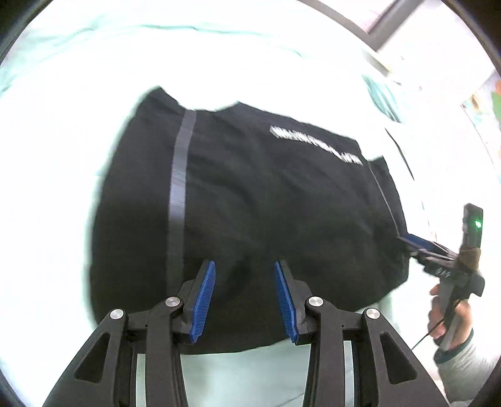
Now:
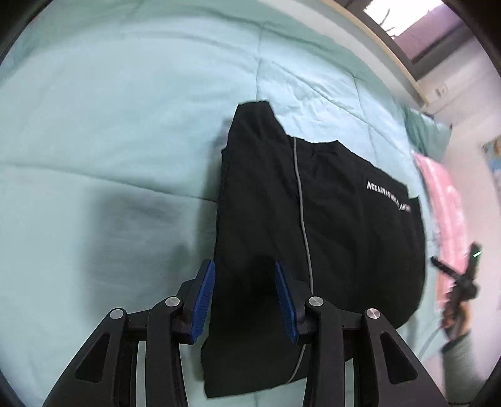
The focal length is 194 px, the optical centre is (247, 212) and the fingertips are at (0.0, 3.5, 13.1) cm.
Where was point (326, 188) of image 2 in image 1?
[212, 141]
